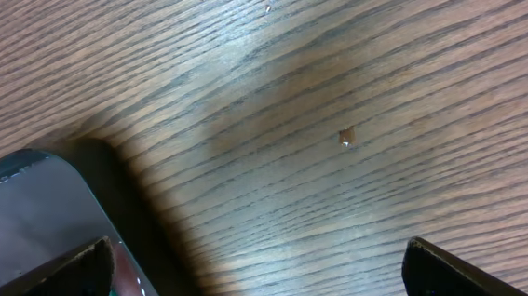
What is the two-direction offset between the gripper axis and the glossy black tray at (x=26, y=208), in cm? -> Shift 15.3 centimetres to the left and 5.1 centimetres down.
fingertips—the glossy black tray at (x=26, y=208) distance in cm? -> 18.4 centimetres from the fingertips.
